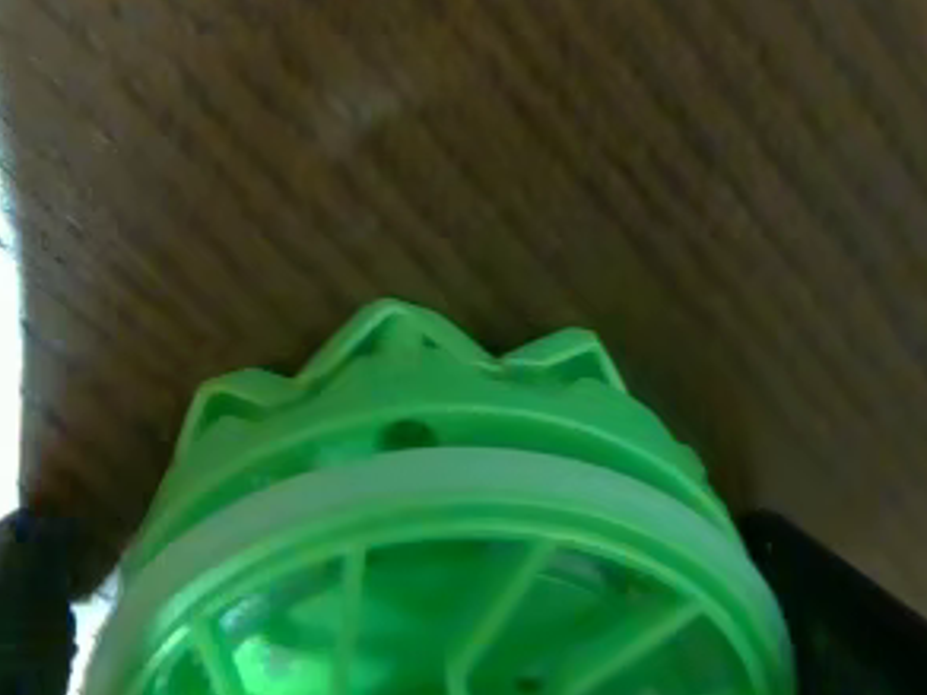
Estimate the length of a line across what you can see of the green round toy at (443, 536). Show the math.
Real span ~ 4.5 cm
Edges: (141, 536), (738, 536)
Span in the image = 738 - 141 = 597 px
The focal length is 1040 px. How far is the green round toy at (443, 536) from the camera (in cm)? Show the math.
Distance from the camera = focal length * real span / span in the image = 1040 * 4.5 / 597 = 7.8 cm
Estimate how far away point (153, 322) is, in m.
0.085
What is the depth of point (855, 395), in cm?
9.0
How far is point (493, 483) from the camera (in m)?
0.071
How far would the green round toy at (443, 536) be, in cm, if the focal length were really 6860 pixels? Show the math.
Distance from the camera = focal length * real span / span in the image = 6860 * 4.5 / 597 = 51.7 cm
